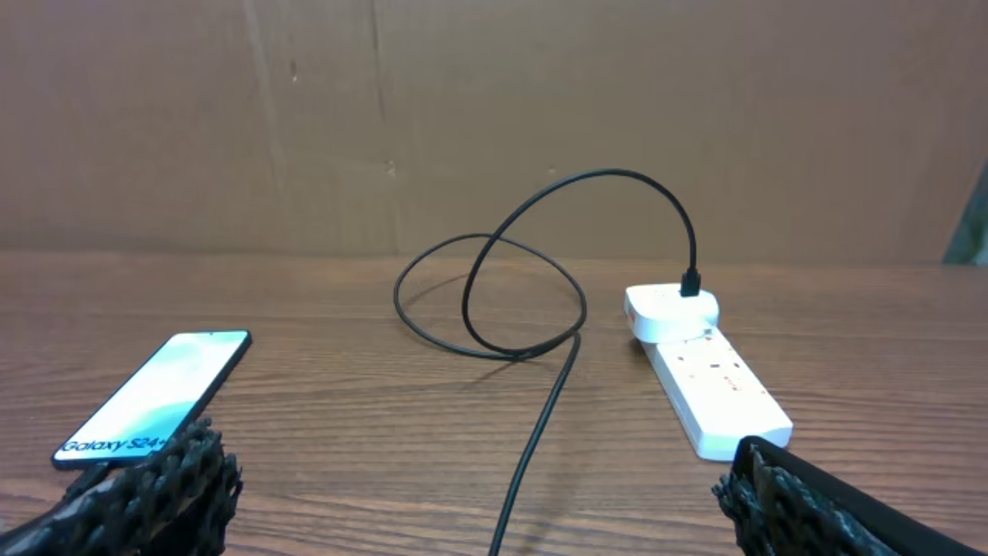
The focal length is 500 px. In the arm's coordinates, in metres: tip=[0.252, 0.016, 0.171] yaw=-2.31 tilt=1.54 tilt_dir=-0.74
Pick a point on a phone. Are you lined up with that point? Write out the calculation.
Phone: at (162, 396)
Where the gripper would land if lowered vertically: below the image
Gap right in the image ≈ -0.260 m
Gap up in the image ≈ 0.234 m
Image right, in the arm's axes = (cos(yaw), sin(yaw)) = (cos(-2.31), sin(-2.31)) = (-0.674, -0.739)
Image up, in the arm's axes = (-sin(yaw), cos(yaw)) = (0.739, -0.674)
Move = gap right × image right + gap up × image up = -0.260 × (-0.674, -0.739) + 0.234 × (0.739, -0.674) = (0.348, 0.034) m
New position = tip + move = (0.252, 0.016) + (0.348, 0.034) = (0.600, 0.050) m
Distance to move = √(0.348² + 0.034²) = 0.350 m
Lined up (within 0.02 m)? 0.350 ≥ 0.02, so no
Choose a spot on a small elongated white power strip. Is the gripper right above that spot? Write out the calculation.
Small elongated white power strip: at (726, 406)
Where the gripper would land if lowered vertically: below the image
Gap right in the image ≈ 0.156 m
Gap up in the image ≈ 0.195 m
Image right, in the arm's axes = (cos(yaw), sin(yaw)) = (cos(-2.31), sin(-2.31)) = (-0.674, -0.739)
Image up, in the arm's axes = (-sin(yaw), cos(yaw)) = (0.739, -0.674)
Move = gap right × image right + gap up × image up = 0.156 × (-0.674, -0.739) + 0.195 × (0.739, -0.674) = (0.039, -0.247) m
New position = tip + move = (0.252, 0.016) + (0.039, -0.247) = (0.291, -0.231) m
Distance to move = √(0.039² + (-0.247)²) = 0.250 m
Lined up (within 0.02 m)? 0.250 ≥ 0.02, so no
